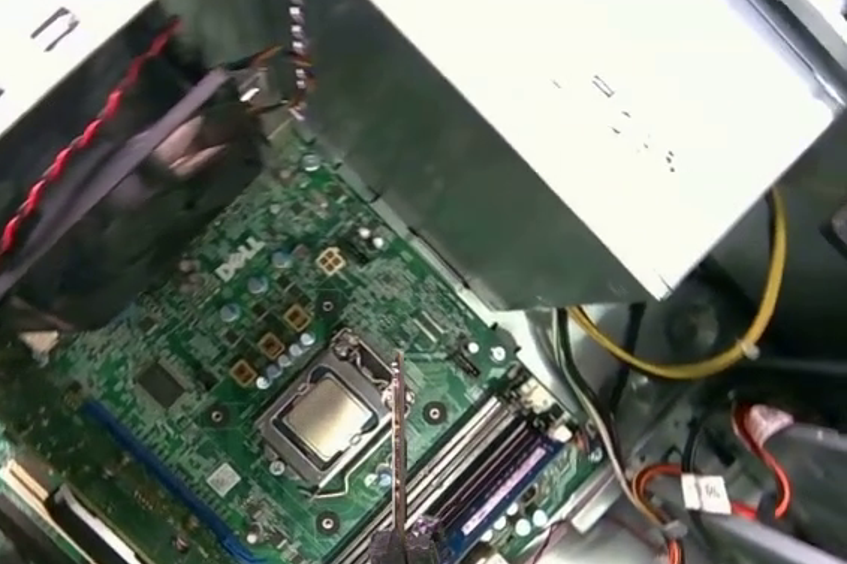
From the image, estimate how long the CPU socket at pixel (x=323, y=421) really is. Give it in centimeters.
Roughly 6.7 cm

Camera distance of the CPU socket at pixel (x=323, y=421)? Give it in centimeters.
Roughly 28.5 cm

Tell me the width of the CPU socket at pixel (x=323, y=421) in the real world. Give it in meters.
Roughly 0.047 m

